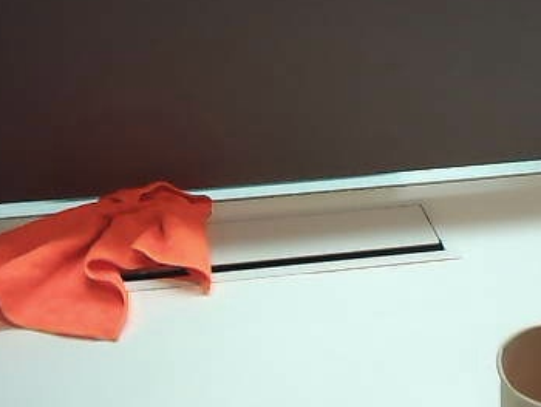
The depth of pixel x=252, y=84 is 67.5 centimetres.
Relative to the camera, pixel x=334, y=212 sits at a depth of 71.2 centimetres.
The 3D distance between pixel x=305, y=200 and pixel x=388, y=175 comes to 10.5 centimetres.
